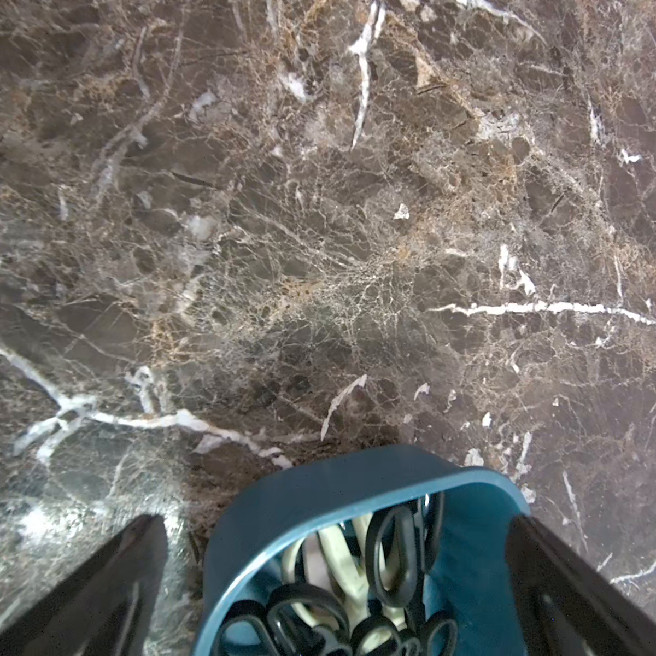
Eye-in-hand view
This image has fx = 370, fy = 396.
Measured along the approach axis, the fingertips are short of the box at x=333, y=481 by 2.2 in.
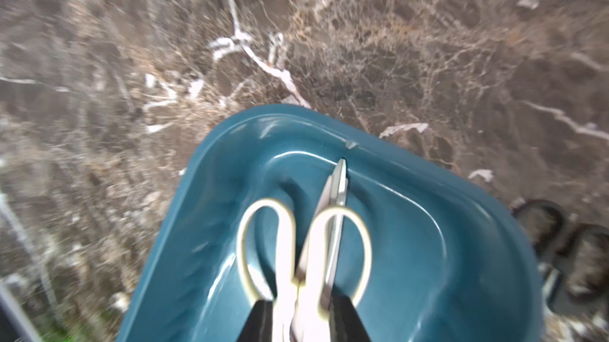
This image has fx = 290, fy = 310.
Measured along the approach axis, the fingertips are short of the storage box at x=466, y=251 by 2.3 in.
